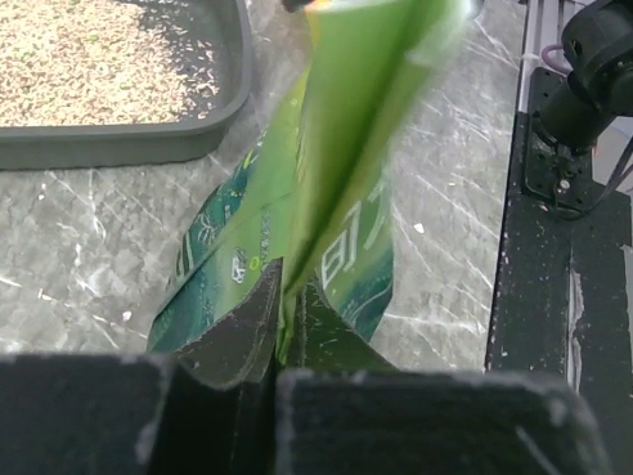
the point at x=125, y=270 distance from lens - 366 mm
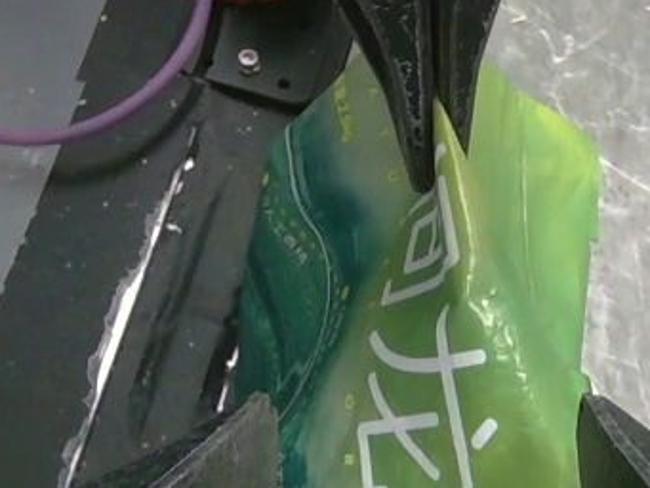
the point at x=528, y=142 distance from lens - 241 mm
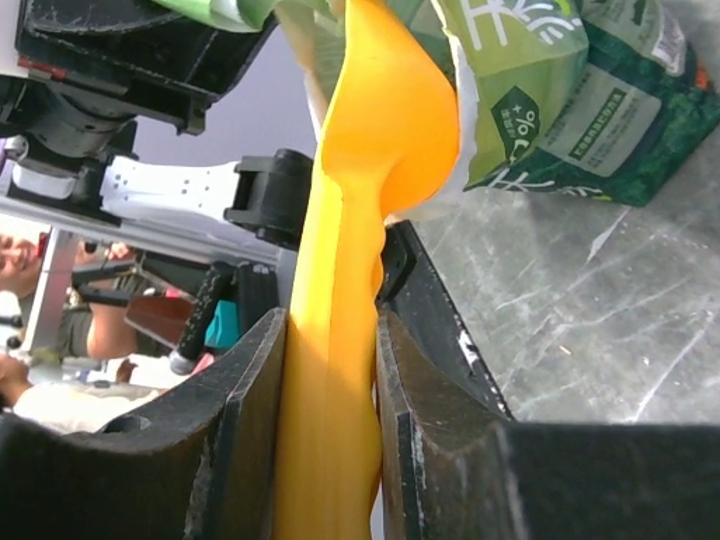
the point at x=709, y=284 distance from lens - 254 mm
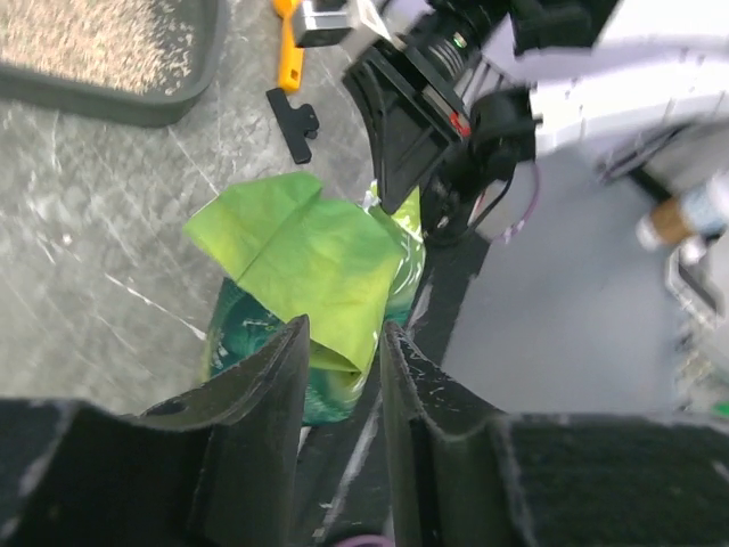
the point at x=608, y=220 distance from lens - 751 mm
